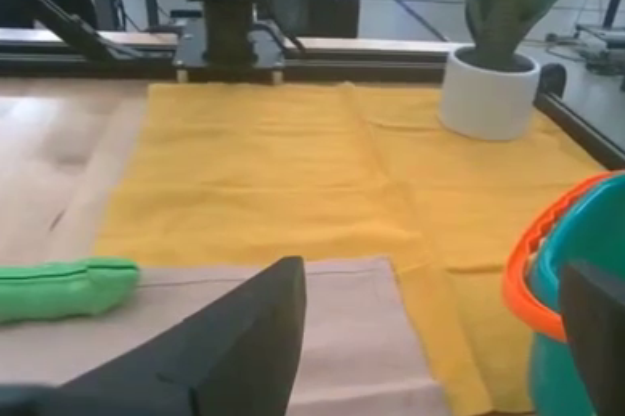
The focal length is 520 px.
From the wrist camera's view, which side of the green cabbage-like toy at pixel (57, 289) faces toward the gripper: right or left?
right
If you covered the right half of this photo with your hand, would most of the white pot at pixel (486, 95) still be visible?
no
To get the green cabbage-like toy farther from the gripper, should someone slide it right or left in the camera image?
left
